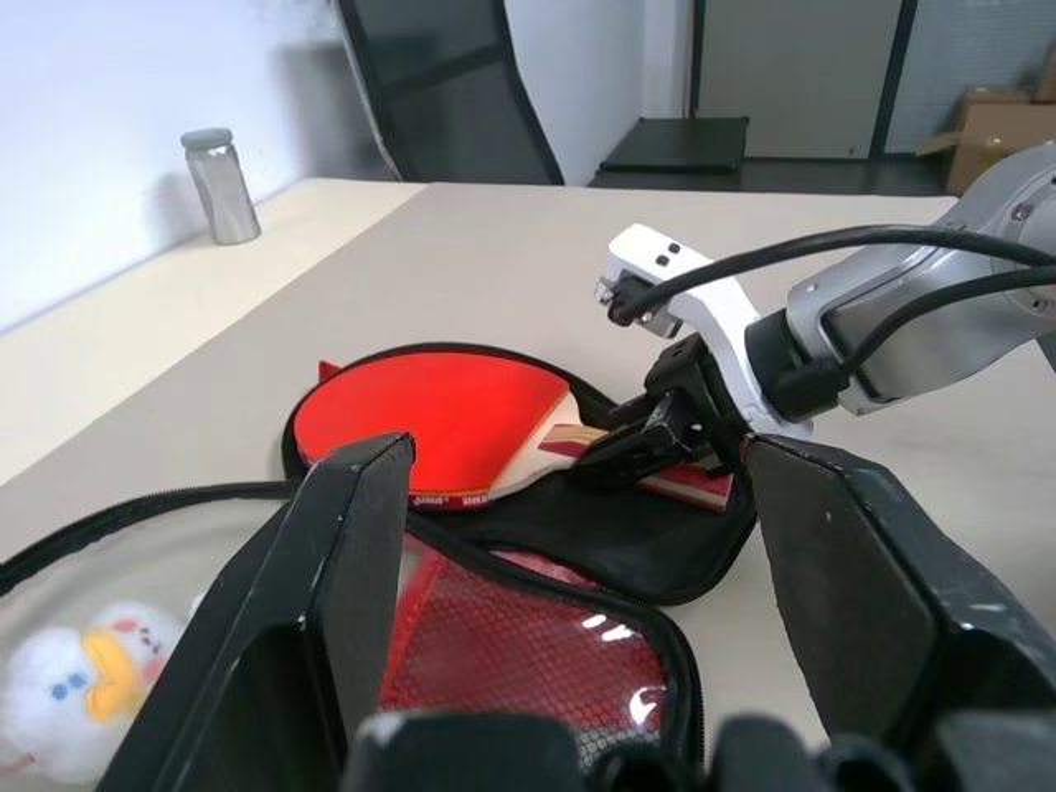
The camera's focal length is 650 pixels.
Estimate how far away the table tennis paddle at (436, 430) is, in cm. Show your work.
Physical span ≈ 17.2 cm
Edge pixels: (292, 430), (593, 430)
Span in pixels = 593 - 292 = 301 px
Distance = focal length · physical span / span in pixels = 650 · 17.2 / 301 = 37.1 cm
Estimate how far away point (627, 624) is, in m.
0.26
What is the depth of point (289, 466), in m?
0.36
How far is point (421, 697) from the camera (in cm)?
24.4
